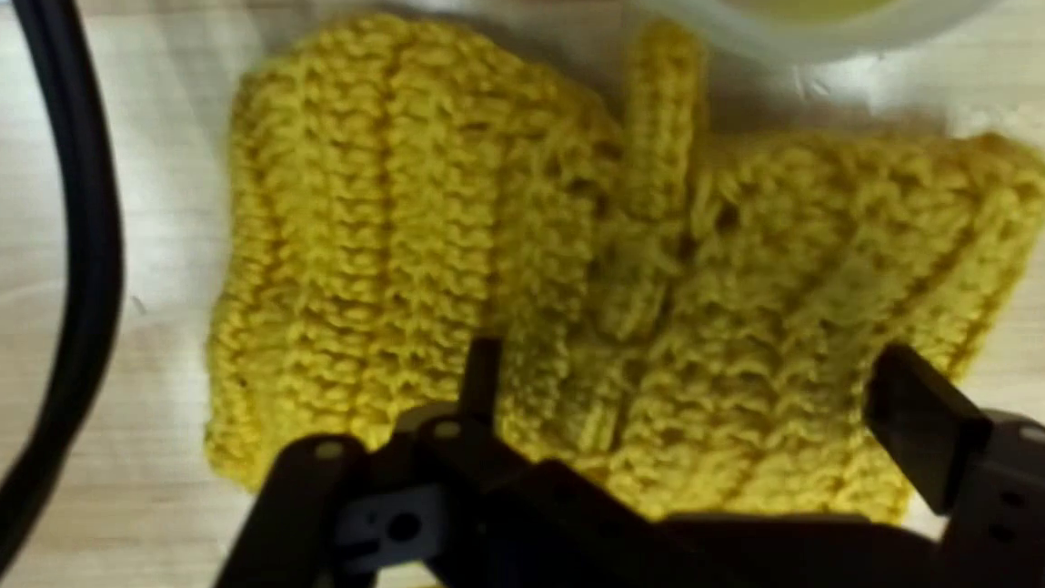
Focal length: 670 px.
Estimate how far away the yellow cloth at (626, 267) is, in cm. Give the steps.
Physical span ≈ 18.1 cm
Edge pixels: (233, 240), (1007, 295)
Span in the image = √((1007 - 233)² + (295 - 240)²) = 776 px
Distance from the camera = focal length × physical span / span in the image = 670 × 18.1 / 776 = 15.6 cm
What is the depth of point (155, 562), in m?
0.218
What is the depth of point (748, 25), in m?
0.154
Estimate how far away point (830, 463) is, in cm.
16.0
